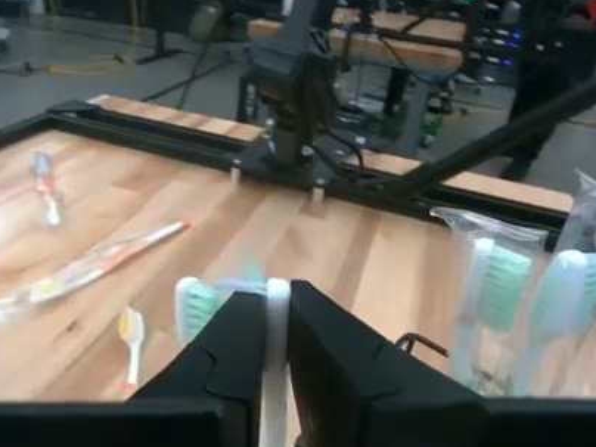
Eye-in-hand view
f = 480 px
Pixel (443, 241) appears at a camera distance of 21 inches.
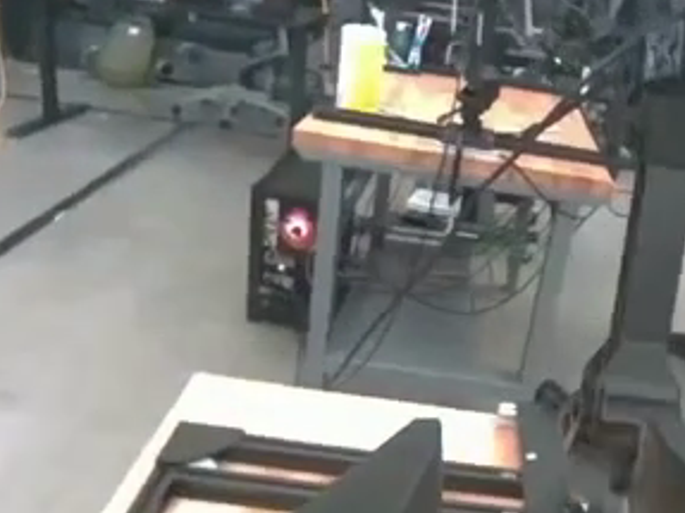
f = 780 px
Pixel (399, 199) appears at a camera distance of 126 inches.
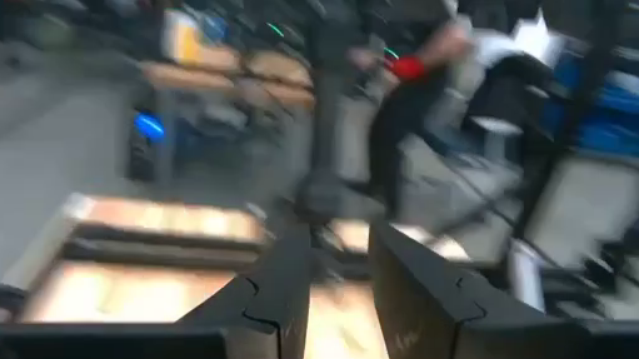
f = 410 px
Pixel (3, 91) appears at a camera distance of 127 inches.
